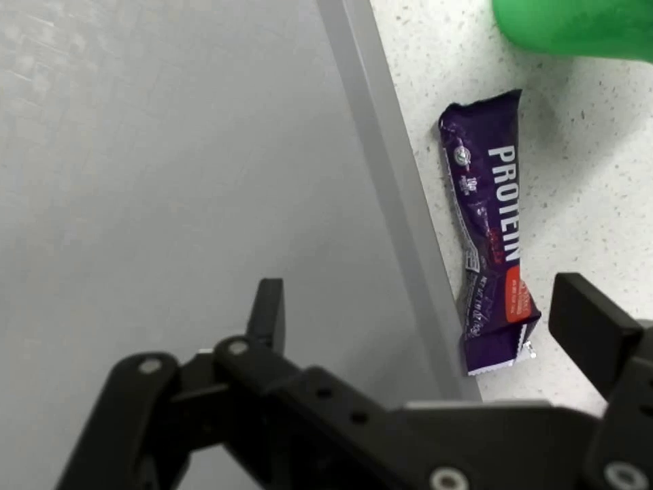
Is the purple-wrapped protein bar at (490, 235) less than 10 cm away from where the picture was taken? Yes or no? no
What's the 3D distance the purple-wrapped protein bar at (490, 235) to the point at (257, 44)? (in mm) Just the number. 145
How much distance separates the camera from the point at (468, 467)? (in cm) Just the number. 7.1
